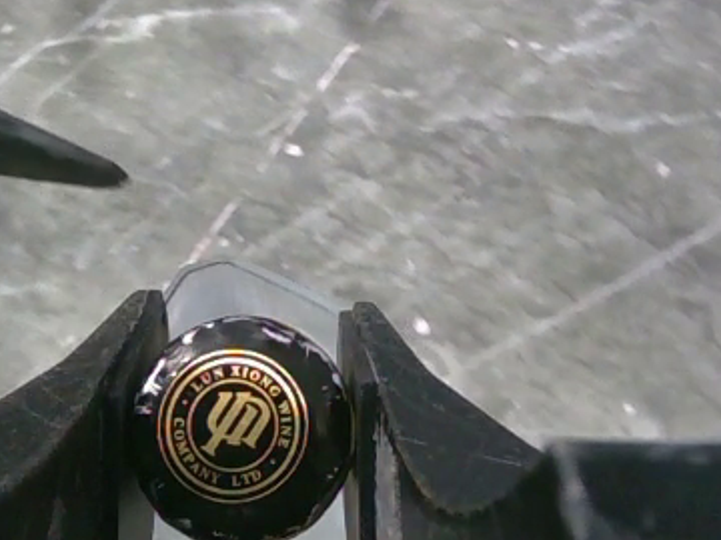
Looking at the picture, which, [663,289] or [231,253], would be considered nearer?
[663,289]

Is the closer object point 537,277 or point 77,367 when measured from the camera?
point 77,367

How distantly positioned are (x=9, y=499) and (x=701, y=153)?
38.6 cm

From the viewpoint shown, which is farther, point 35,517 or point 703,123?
point 703,123

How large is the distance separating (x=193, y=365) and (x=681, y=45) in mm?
361

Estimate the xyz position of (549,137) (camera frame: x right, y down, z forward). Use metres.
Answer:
(0.089, -0.064, 0.417)

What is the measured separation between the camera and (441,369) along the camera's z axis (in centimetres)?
41.7

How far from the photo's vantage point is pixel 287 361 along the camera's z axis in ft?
0.368

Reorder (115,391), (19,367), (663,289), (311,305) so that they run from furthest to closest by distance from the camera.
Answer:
(19,367)
(311,305)
(663,289)
(115,391)

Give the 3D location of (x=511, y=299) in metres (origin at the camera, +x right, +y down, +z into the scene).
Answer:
(0.069, 0.013, 0.413)

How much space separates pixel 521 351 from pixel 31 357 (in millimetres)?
263

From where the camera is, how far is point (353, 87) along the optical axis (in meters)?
0.445

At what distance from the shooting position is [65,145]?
246 millimetres

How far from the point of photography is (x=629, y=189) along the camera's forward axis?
1.331ft

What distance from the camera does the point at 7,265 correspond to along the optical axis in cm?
48.3

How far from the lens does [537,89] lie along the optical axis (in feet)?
1.384

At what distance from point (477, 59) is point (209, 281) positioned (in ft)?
0.581

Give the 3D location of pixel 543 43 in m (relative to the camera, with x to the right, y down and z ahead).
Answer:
(0.088, -0.111, 0.424)

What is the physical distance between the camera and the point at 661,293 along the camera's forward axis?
1.304 ft

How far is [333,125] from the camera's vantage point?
44.5 centimetres

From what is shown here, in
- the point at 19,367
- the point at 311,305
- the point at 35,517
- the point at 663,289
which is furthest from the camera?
the point at 19,367

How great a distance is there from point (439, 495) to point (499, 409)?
1.149 feet

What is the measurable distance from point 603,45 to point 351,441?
13.63 inches
